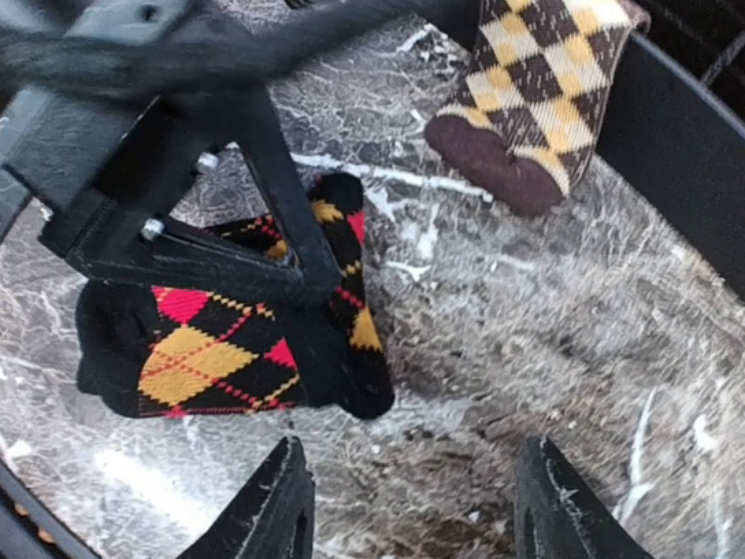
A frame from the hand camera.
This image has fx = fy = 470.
Scanning this image left to right, as in English, would you reach the marble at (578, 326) after or before the centre?
after
Would a leftward sideways sweep of the gripper, in the camera's view, be the direction that could clip the sock at (516, 130)?
no
Sliding a ruler held flat across the picture from its top edge downward, which of the marble or the sock at (516, 130) does the ruler reach first?
the sock
If you covered the half of the photo that doesn't show the marble, which half would stay visible, right or left?
right
